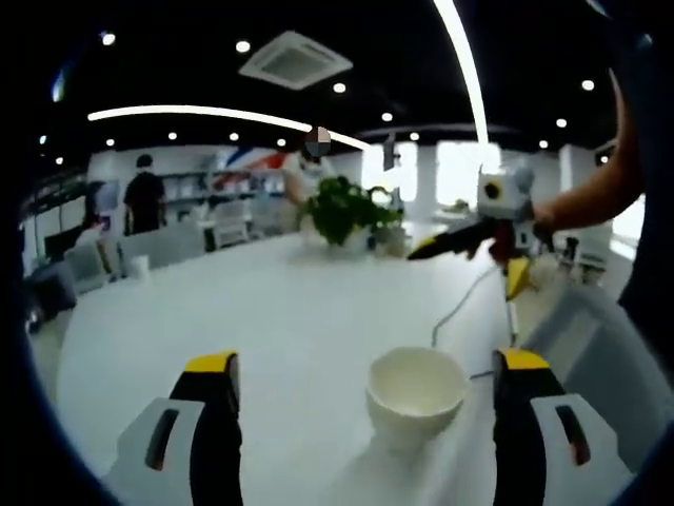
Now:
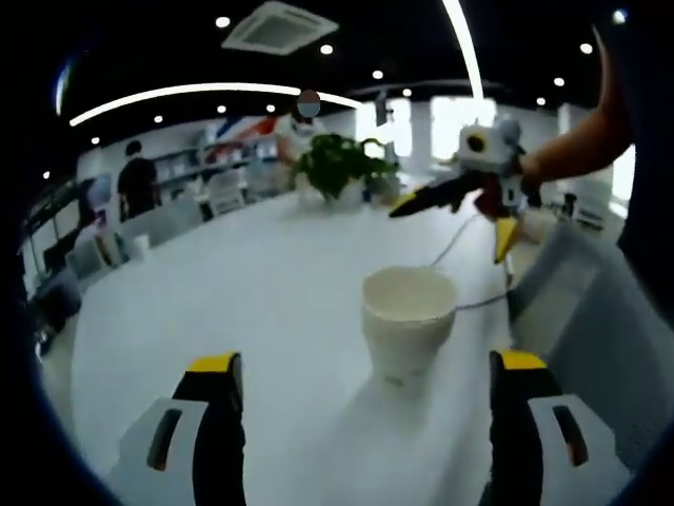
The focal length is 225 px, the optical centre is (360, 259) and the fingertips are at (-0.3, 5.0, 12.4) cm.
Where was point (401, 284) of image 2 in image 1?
[409, 366]
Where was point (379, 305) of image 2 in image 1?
[384, 390]
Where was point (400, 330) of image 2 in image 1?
[403, 417]
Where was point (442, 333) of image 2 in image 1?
[448, 421]
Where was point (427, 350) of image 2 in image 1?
[428, 435]
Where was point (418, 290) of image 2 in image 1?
[425, 374]
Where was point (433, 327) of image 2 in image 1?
[437, 418]
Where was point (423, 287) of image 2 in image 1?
[430, 371]
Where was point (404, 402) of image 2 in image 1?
[404, 469]
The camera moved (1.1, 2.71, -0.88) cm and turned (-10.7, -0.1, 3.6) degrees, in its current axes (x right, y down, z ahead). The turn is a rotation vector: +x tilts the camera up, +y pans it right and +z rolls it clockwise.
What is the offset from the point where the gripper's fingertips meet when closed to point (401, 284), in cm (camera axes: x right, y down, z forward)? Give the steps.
Same point in image 1: (409, 366)
Lens distortion: too large to triangulate
Depth ≈ 16.9 cm
Right of the camera = (x − centre x) × depth ÷ focal length = (401 − 360) × 16.9 ÷ 225 = 3.1 cm
Down from the camera = (y − centre y) × depth ÷ focal length = (284 − 259) × 16.9 ÷ 225 = 1.9 cm
From the fingertips = (right, down, depth) − fingertips = (3.1, 1.9, 16.9) − (-0.3, 5.0, 12.4) = (3.4, -3.1, 4.5) cm
Between the fingers? no
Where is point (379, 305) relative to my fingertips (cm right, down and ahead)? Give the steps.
Same point in image 1: (384, 390)
Lens distortion: too large to triangulate
Depth ≈ 15.0 cm
Right of the camera = (x − centre x) × depth ÷ focal length = (379 − 360) × 15.0 ÷ 225 = 1.3 cm
Down from the camera = (y − centre y) × depth ÷ focal length = (305 − 259) × 15.0 ÷ 225 = 3.1 cm
From the fingertips = (right, down, depth) − fingertips = (1.3, 3.1, 15.0) − (-0.3, 5.0, 12.4) = (1.6, -1.9, 2.6) cm
Between the fingers? no
